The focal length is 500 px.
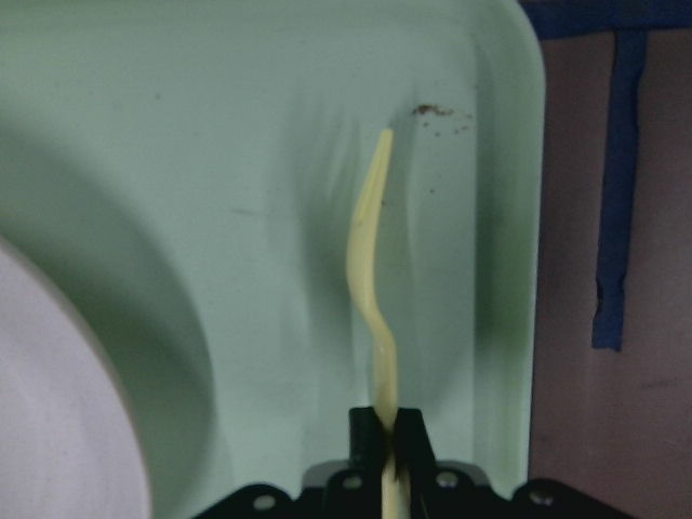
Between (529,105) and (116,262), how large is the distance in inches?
5.04

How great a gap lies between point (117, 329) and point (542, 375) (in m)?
0.139

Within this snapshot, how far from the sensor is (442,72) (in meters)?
0.142

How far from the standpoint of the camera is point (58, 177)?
5.65 inches

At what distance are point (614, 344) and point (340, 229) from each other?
0.099 m

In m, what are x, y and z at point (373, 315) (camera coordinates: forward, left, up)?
(0.157, -0.008, -0.017)

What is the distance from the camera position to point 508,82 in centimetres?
14.0

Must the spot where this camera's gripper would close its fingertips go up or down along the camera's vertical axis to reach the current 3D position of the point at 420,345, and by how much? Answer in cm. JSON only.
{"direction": "up", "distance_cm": 3.1}

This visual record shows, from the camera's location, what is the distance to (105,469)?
163mm

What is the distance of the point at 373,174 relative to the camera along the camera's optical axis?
0.148 meters

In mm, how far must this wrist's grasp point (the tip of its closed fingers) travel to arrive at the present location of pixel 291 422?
32

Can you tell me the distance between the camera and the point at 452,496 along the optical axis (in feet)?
0.353

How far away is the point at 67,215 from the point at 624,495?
0.695ft

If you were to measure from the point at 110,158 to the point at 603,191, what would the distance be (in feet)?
0.483

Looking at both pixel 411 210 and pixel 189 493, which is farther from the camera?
pixel 189 493

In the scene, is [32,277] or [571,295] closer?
[32,277]

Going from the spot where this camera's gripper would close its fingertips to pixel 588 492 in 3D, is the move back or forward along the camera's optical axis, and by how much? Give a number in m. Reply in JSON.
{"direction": "forward", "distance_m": 0.022}

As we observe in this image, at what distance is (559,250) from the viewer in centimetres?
15.8

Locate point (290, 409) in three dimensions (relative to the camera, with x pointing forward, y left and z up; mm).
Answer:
(165, 19, -49)

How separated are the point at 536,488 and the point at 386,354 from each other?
0.063 metres

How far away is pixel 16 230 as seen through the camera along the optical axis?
0.480 feet

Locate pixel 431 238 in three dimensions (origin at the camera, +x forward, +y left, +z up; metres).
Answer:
(0.154, -0.026, 0.007)

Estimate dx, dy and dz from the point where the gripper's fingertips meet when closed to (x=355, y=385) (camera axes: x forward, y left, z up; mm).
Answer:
(4, 10, 17)

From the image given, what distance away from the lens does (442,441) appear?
17.2 centimetres

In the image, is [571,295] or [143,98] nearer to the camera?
[143,98]
